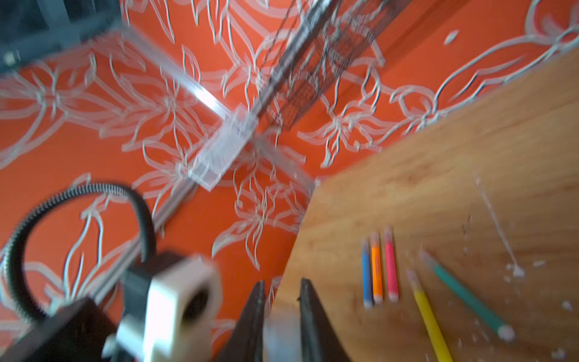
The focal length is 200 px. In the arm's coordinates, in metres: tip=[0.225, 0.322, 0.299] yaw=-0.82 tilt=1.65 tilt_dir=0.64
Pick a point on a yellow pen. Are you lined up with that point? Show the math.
Yellow pen: at (437, 340)
Going straight down, the gripper lands: below the image
Gap right in the image ≈ -0.028 m
Gap up in the image ≈ 0.106 m
Image right, in the arm's axes = (cos(yaw), sin(yaw)) = (cos(-0.82), sin(-0.82)) = (0.682, -0.731)
Image up, in the arm's axes = (-sin(yaw), cos(yaw)) = (0.731, 0.682)
Move = gap right × image right + gap up × image up = -0.028 × (0.682, -0.731) + 0.106 × (0.731, 0.682) = (0.058, 0.093) m
New position = tip + move = (0.225, 0.322) + (0.058, 0.093) = (0.283, 0.415) m
Distance to move = √(0.058² + 0.093²) = 0.110 m
Lined up (within 0.02 m)? 0.110 ≥ 0.02, so no
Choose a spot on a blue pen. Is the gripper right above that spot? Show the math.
Blue pen: at (366, 272)
Going straight down, the gripper lands: below the image
Gap right in the image ≈ -0.070 m
Gap up in the image ≈ 0.249 m
Image right, in the arm's axes = (cos(yaw), sin(yaw)) = (cos(-0.82), sin(-0.82)) = (0.682, -0.731)
Image up, in the arm's axes = (-sin(yaw), cos(yaw)) = (0.731, 0.682)
Move = gap right × image right + gap up × image up = -0.070 × (0.682, -0.731) + 0.249 × (0.731, 0.682) = (0.134, 0.221) m
New position = tip + move = (0.225, 0.322) + (0.134, 0.221) = (0.359, 0.543) m
Distance to move = √(0.134² + 0.221²) = 0.258 m
Lined up (within 0.02 m)? 0.258 ≥ 0.02, so no
